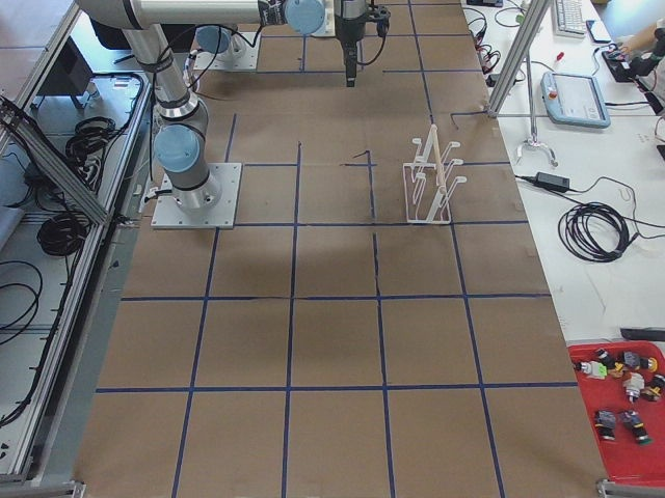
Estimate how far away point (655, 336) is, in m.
1.045
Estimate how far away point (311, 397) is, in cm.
93.5
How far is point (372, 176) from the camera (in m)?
1.271
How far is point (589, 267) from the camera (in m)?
1.180
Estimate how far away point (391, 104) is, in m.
1.448
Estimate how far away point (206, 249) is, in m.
1.143
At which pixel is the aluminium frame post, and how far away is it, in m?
(531, 22), 1.105 m
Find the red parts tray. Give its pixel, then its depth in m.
(615, 377), 1.008 m
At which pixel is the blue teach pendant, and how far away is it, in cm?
(570, 98), 152.3 cm
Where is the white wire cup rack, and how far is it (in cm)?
(430, 184), 123.4 cm
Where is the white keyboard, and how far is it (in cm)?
(566, 22), 176.2 cm
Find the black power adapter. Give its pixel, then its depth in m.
(543, 178), 1.339 m
